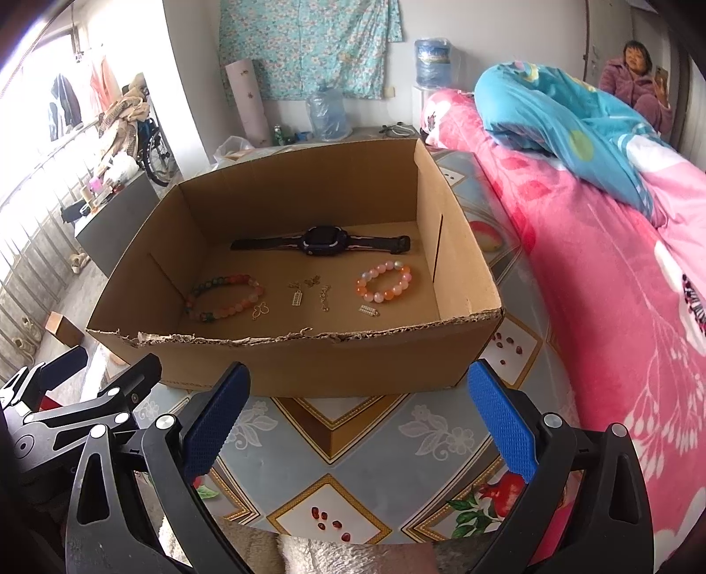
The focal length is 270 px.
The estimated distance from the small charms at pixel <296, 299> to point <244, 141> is 180.8 cm.
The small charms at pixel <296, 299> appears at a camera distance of 27.1 cm.
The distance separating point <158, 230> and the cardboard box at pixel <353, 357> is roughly 26.2 cm.
